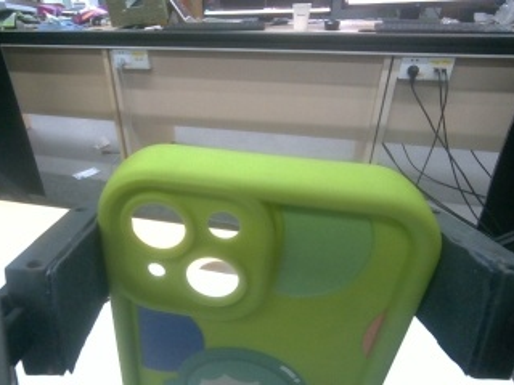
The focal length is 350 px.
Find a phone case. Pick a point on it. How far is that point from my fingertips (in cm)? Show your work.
Where the fingertips would meet: pixel (246, 213), depth ≈ 11.2 cm
Phone case: pixel (267, 292), depth ≈ 8.3 cm
Forward = object depth − fingertip depth = 8.3 − 11.2 = -2.9 cm
Right of the fingertips ≈ 0.3 cm
Down from the fingertips ≈ 1.7 cm
Straight-line distance = √(forward² + right² + down²) = √((-2.9)² + 0.3² + 1.7²) = 3.4 cm
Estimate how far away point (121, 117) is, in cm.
172.1
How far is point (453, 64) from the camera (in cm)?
126.8
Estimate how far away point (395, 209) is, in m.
0.071
